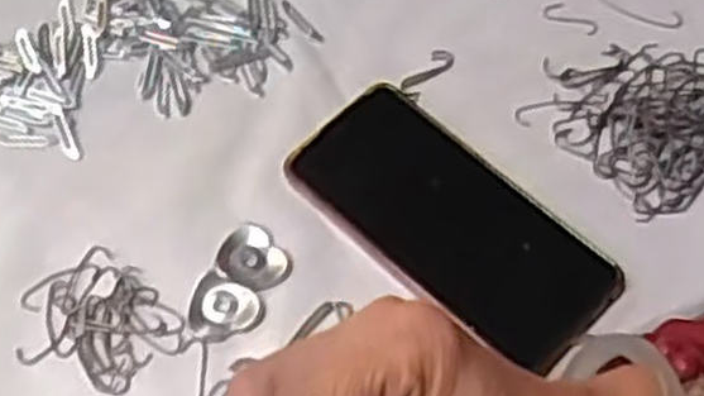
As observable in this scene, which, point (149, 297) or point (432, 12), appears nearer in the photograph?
point (149, 297)

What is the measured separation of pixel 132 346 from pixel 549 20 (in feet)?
0.96

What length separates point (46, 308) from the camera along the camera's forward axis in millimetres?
488

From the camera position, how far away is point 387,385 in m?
0.27

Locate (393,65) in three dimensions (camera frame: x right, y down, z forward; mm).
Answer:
(23, -74, 563)

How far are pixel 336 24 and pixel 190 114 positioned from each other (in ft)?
0.33

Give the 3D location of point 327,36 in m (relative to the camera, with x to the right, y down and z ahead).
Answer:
(-0.014, -0.092, 0.570)

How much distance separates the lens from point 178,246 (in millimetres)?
507

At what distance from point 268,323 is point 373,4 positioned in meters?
0.20

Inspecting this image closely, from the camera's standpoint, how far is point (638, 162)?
52.5cm

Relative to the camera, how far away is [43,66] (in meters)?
0.56

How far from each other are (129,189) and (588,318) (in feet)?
0.79

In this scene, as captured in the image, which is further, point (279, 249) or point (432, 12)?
point (432, 12)

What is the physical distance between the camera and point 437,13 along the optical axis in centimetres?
57.7

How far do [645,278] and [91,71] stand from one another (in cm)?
31.5

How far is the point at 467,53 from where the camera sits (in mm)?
564

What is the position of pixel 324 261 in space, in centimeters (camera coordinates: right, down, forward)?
(-1.4, 3.2, 50.1)

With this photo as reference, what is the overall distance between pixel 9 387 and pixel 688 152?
1.184ft

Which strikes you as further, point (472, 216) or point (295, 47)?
point (295, 47)

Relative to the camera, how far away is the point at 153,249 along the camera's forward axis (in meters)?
0.51

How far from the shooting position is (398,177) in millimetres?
513
